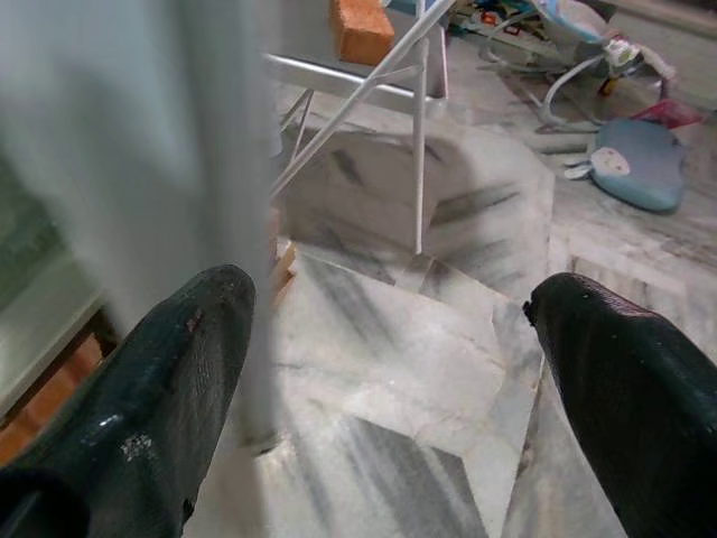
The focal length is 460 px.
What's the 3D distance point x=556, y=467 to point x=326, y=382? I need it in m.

0.463 meters

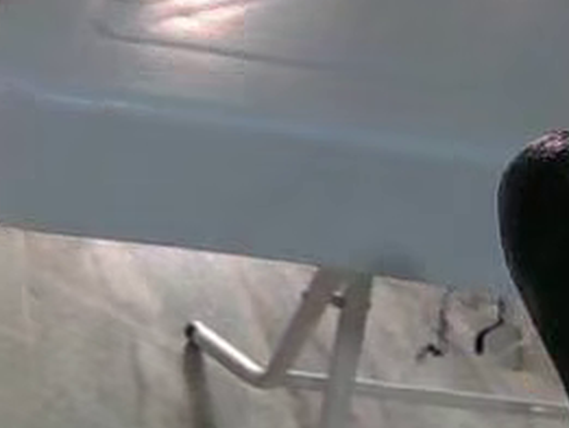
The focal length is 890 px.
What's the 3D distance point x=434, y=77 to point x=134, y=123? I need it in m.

0.092 meters

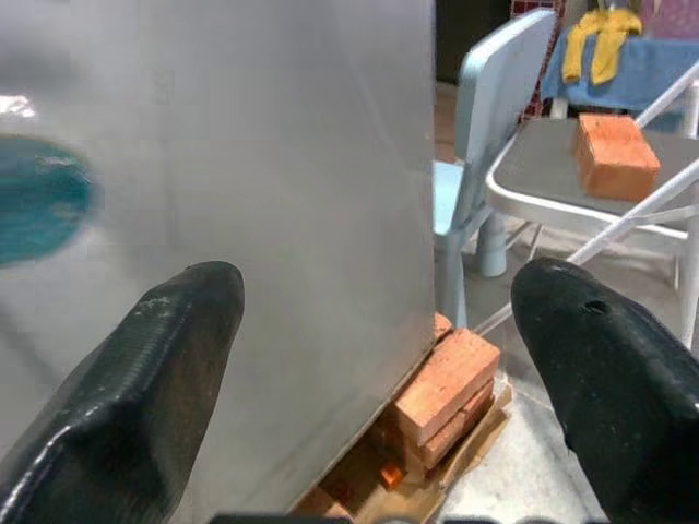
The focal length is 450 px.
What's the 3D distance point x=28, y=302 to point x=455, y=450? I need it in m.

0.719 meters

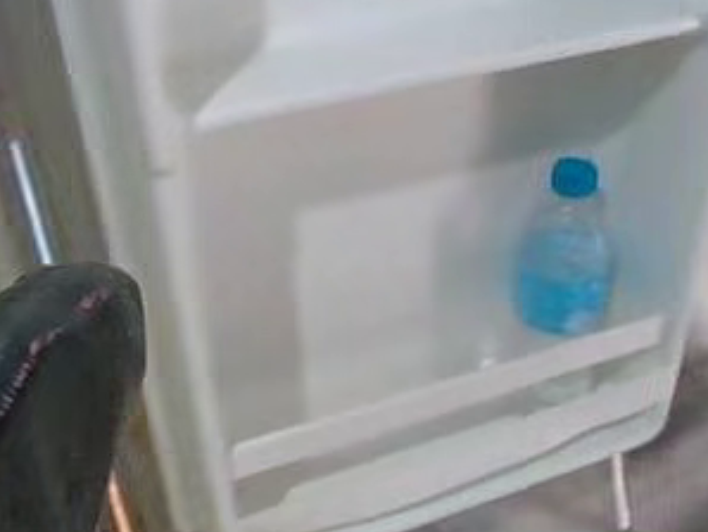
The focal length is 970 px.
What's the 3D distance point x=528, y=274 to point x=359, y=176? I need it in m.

0.148 meters

